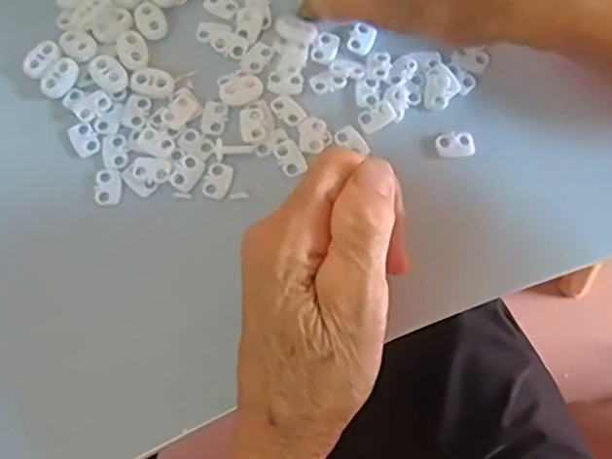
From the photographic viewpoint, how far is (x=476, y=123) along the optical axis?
1.034 feet

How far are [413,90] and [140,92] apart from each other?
13.7 centimetres

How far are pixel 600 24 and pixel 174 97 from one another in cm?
19.2

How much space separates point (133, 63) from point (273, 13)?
78 millimetres

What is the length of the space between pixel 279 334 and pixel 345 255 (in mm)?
36

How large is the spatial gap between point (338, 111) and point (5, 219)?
0.556ft

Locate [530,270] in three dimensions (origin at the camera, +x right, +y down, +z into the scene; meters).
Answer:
(0.108, 0.020, 0.306)

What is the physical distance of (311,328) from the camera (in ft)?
0.71

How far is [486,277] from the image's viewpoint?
308 mm

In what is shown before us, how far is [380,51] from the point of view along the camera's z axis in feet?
1.06

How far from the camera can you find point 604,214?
30.7 cm

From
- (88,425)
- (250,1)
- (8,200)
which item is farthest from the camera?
(250,1)

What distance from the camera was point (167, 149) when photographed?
30.2cm

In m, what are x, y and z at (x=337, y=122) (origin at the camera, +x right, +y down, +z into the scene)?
(0.015, -0.054, 0.313)

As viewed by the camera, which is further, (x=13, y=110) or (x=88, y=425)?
(x=13, y=110)

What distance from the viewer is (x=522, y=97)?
32.3cm

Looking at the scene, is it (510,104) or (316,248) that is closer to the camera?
(316,248)

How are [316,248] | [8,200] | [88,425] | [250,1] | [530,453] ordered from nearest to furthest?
[316,248], [88,425], [8,200], [250,1], [530,453]

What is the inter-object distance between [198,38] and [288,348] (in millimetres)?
182

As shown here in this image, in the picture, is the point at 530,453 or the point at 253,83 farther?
the point at 530,453

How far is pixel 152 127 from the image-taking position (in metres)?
0.31

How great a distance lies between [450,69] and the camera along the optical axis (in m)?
0.32

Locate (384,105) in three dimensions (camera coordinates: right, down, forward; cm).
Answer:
(3.9, -6.2, 31.3)
